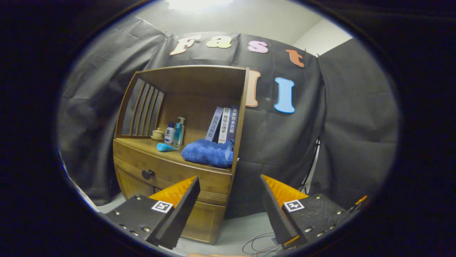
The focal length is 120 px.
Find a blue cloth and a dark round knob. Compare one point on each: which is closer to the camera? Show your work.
Blue cloth: pixel (205, 152), depth ≈ 35.6 cm
Dark round knob: pixel (148, 173), depth ≈ 31.0 cm
Depths: 31.0 < 35.6
Answer: dark round knob
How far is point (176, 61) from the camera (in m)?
0.732
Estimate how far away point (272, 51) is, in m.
0.784
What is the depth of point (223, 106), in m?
0.765
